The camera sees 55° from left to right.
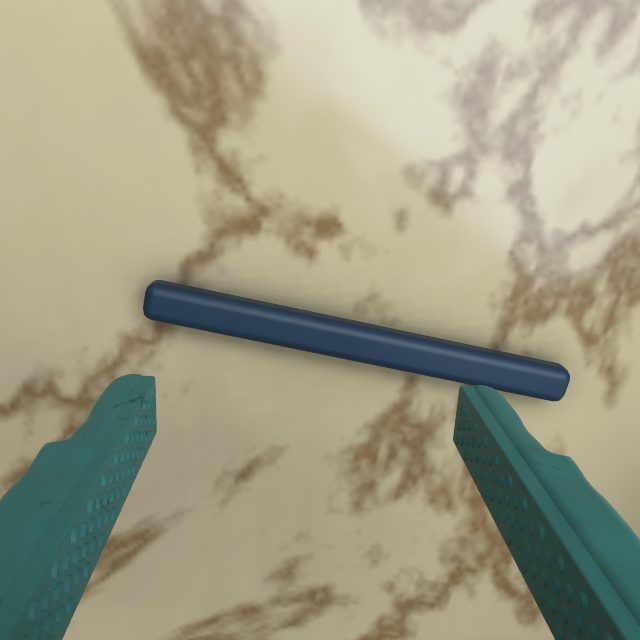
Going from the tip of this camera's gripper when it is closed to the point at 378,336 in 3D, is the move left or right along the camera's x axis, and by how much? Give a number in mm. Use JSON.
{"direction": "right", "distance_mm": 24}

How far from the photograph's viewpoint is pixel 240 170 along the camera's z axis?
213 millimetres

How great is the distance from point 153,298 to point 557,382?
15.0 cm

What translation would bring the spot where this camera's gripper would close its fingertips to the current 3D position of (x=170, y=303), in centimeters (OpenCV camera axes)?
(-4.9, -3.0, 4.7)

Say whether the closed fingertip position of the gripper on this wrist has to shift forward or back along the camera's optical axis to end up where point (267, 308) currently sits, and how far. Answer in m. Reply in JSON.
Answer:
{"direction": "forward", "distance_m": 0.051}

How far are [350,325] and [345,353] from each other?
10mm

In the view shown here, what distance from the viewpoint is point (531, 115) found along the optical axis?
21.1 centimetres

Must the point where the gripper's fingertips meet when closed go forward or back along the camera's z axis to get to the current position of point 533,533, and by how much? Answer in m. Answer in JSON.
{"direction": "back", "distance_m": 0.052}

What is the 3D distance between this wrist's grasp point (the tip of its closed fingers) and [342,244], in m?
0.076

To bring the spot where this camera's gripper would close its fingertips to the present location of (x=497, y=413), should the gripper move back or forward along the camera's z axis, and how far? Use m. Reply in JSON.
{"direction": "back", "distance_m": 0.018}

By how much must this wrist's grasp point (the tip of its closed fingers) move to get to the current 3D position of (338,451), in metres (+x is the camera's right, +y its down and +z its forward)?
(0.011, 0.029, 0.080)

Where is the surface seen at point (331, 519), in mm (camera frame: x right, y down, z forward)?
(5, 83, 256)

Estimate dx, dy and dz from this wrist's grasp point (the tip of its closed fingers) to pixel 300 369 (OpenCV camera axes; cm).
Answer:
(-0.4, -0.5, 6.9)

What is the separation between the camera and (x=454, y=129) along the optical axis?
0.693 ft

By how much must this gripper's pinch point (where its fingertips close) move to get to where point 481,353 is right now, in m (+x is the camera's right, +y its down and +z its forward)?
(0.063, -0.012, 0.059)

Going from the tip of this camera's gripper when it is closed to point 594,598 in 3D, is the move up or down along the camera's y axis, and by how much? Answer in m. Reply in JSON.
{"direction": "down", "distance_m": 0.017}

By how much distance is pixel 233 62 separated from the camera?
20.2cm

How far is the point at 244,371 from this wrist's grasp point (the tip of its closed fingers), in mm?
73

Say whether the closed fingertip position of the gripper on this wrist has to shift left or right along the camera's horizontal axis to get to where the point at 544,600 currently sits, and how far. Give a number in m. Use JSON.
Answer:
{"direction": "right", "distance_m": 0.043}
